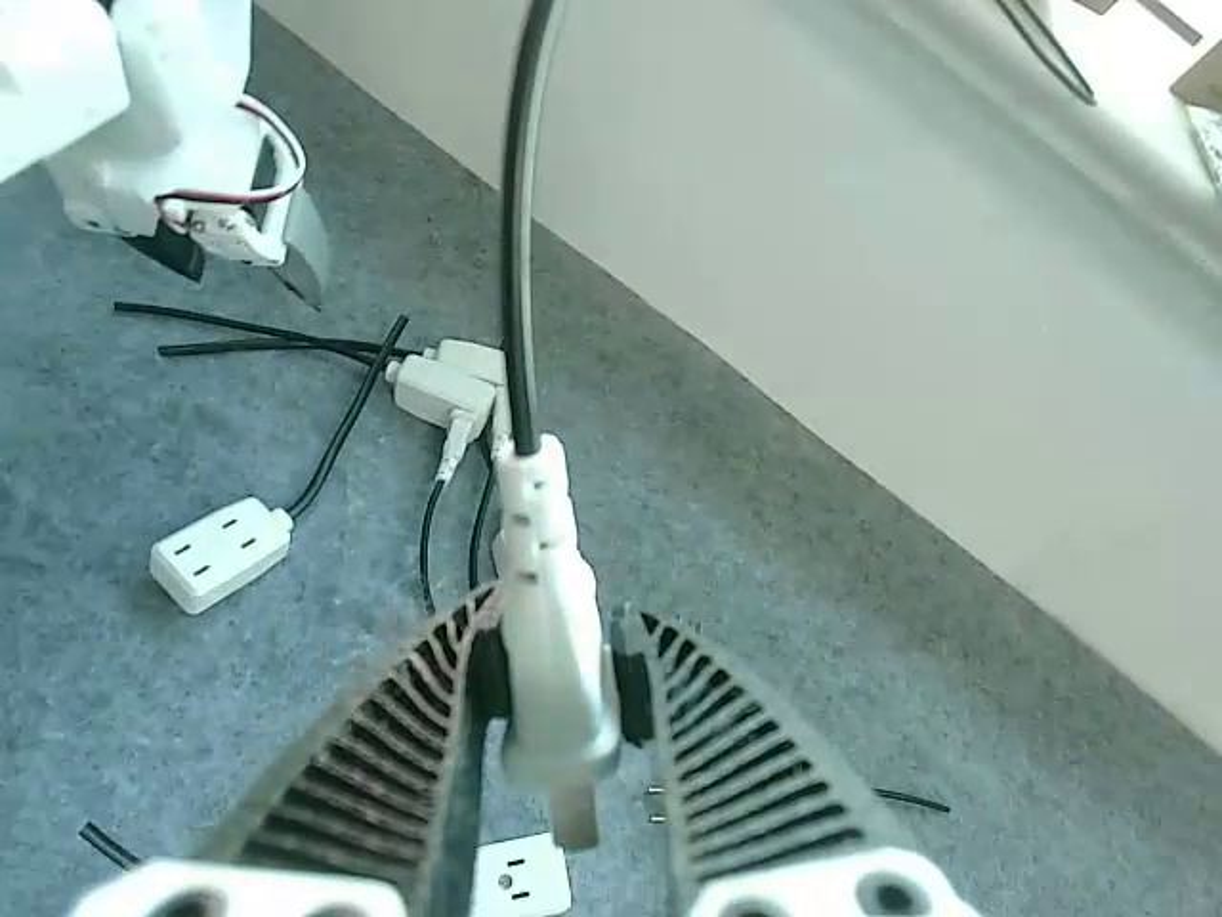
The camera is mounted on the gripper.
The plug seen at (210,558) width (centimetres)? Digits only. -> 3.4
